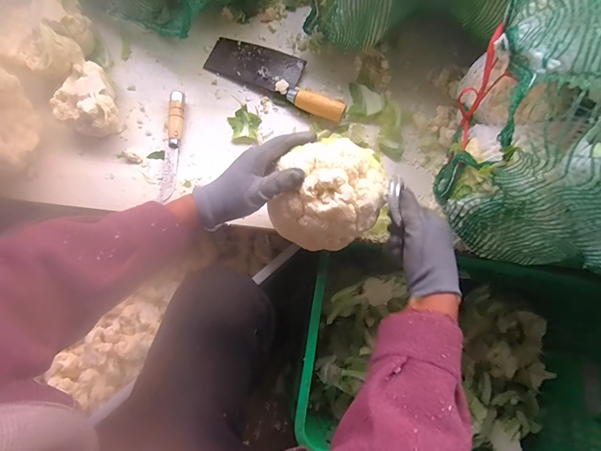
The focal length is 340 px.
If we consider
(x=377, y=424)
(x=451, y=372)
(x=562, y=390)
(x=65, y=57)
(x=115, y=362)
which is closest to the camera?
(x=377, y=424)

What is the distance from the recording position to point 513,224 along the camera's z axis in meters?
0.439

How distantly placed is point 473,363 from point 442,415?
49.7 cm

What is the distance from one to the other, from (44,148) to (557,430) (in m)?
1.039

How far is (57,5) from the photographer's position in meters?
0.495

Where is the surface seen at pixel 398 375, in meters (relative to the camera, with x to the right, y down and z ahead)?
(0.092, 0.144, 0.338)

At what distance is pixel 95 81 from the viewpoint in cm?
49.4

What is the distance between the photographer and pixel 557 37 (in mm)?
370

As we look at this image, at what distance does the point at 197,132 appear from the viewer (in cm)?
56.9

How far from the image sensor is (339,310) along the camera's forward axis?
0.637m

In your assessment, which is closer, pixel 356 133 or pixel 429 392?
pixel 429 392

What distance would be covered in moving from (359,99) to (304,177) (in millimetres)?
294

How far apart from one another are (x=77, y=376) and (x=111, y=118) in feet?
1.407

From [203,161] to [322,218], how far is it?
264 mm

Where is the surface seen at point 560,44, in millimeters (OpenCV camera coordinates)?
(259, -182, 368)

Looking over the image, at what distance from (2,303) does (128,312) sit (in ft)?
1.156

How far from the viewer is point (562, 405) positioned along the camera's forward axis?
70.1 cm

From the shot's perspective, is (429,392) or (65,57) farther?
(65,57)

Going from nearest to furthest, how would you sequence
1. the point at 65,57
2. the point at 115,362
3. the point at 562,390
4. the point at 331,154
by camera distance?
the point at 331,154 < the point at 65,57 < the point at 115,362 < the point at 562,390

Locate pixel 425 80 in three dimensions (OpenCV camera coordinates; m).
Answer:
(0.223, -0.262, 0.642)

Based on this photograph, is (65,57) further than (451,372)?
Yes

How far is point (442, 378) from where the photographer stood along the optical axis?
33.0cm

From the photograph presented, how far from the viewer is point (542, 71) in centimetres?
37.7
